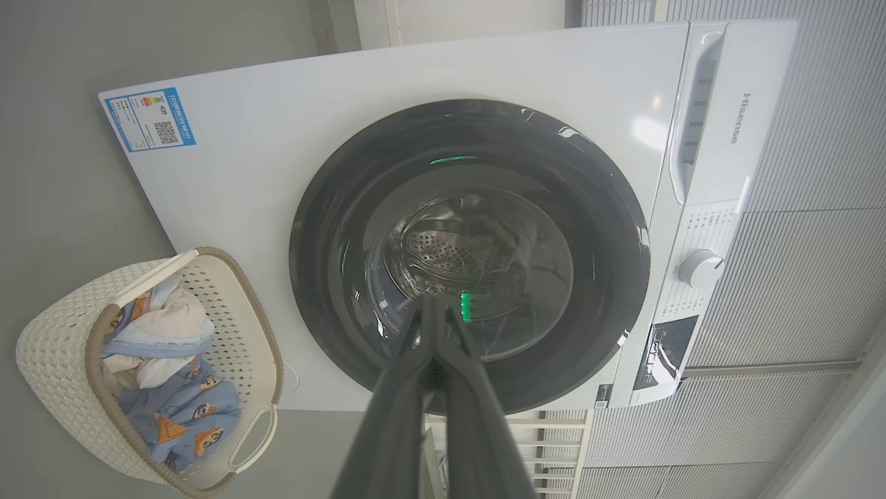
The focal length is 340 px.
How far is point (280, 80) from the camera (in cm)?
38.3
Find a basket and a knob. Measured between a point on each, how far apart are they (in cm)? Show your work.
Basket: at (72, 396), depth ≈ 31.2 cm
Knob: at (702, 267), depth ≈ 45.8 cm
Offset across the image ≈ 72.5 cm
Depth offset = 45.8 − 31.2 = 14.6 cm
Total distance = √(offset across the image² + depth offset²) = √(72.5² + 14.6²) = 74.0 cm
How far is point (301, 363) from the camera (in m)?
0.606
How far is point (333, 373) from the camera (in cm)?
61.3
